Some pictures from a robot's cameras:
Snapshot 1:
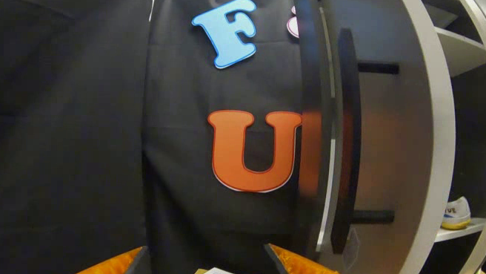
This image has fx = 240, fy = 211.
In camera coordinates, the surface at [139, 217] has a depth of 0.756 m.
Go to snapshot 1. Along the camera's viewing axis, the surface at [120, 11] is 0.669 m out.
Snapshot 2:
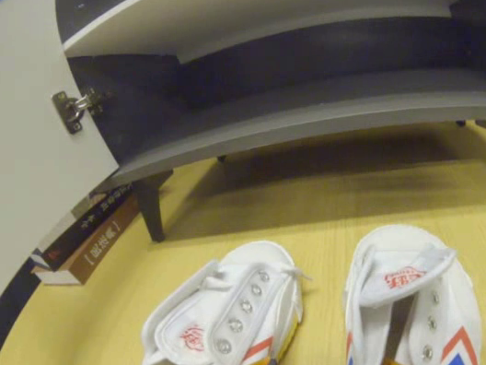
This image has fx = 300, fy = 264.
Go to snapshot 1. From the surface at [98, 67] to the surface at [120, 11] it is 0.279 m.
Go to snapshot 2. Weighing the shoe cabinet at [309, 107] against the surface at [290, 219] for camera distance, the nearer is the shoe cabinet at [309, 107].
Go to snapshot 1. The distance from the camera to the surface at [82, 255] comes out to 0.520 m.
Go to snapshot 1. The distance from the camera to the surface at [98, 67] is 0.617 m.
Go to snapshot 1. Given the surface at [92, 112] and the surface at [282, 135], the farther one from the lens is the surface at [282, 135].
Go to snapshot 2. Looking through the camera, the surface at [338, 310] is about 0.188 m away.
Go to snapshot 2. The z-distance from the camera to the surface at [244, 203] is 0.392 m.
